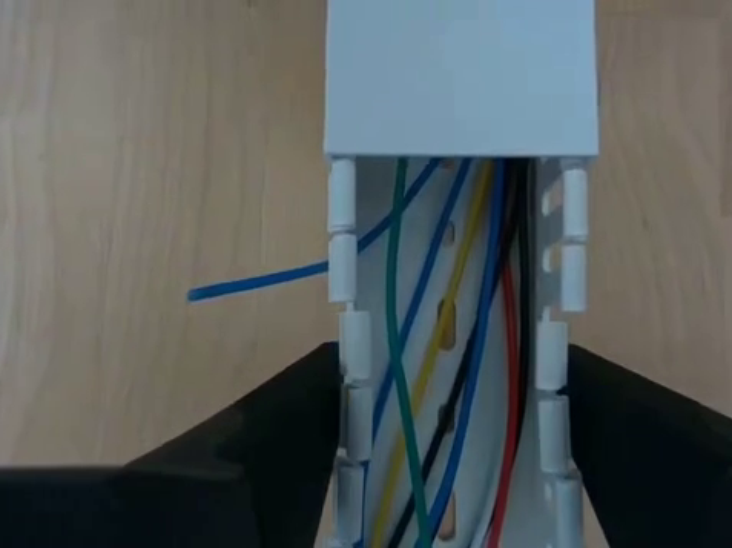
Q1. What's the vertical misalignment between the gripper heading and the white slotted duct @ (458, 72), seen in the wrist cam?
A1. Up 5.9 cm.

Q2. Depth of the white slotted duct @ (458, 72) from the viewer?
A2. About 8.4 cm.

